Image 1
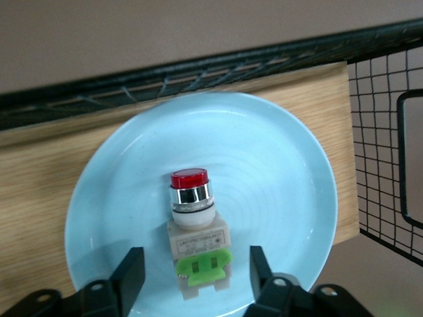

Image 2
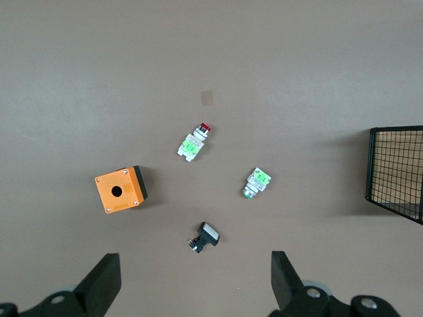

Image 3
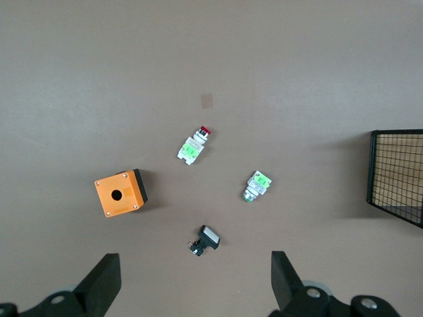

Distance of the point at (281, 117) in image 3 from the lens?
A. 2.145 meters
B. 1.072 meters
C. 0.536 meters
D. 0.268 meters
C.
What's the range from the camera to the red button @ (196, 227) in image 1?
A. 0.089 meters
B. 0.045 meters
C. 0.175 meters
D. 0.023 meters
C.
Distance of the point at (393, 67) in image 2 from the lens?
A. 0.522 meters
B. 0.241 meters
A.
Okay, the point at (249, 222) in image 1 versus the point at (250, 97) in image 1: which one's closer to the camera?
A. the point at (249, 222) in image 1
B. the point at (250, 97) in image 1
B.
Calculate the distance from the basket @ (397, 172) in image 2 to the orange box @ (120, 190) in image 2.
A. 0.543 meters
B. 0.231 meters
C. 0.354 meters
A.
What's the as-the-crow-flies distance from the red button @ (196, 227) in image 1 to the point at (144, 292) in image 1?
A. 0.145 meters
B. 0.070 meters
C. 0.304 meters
B.
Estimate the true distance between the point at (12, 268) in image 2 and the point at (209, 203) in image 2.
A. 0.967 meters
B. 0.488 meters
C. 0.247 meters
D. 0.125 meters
B.
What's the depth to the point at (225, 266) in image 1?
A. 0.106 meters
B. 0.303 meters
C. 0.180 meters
C.
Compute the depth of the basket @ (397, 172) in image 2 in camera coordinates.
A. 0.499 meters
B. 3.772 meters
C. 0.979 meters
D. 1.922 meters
A.
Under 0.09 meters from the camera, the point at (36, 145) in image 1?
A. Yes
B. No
B.
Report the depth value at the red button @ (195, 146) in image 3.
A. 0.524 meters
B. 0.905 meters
A.
